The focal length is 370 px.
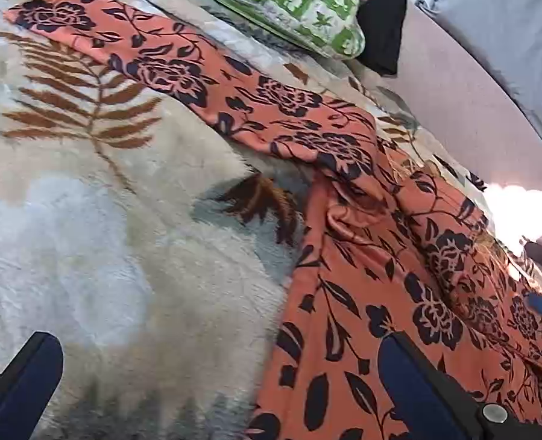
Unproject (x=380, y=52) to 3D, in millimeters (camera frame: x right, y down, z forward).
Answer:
(191, -277, 556)

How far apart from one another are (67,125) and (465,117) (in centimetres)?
66.5

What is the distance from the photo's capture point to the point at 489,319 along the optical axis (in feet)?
1.119

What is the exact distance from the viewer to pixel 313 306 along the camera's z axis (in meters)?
0.209

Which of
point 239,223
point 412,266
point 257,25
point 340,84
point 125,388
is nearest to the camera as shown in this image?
point 125,388

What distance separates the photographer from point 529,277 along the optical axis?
1.894 ft

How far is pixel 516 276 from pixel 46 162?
66.7 cm

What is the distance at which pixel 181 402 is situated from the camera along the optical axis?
139 mm

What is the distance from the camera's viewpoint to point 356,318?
0.225m

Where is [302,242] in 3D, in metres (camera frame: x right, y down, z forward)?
(0.021, 0.015, 0.246)

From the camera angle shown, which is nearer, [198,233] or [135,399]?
[135,399]

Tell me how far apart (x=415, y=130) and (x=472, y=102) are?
14.6 cm

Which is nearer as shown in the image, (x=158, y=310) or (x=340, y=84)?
(x=158, y=310)

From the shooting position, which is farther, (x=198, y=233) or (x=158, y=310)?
(x=198, y=233)

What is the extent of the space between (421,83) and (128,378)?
0.644 m

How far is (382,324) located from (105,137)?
216mm

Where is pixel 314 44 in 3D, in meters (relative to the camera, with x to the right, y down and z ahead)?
(0.065, -0.239, 0.464)

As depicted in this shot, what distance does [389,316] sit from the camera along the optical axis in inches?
9.54

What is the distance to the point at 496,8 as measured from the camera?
1.924ft

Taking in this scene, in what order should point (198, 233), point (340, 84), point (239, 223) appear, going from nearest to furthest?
point (198, 233) → point (239, 223) → point (340, 84)

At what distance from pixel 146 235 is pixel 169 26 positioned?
0.259 m

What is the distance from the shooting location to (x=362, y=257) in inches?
10.54

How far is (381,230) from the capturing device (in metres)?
0.299
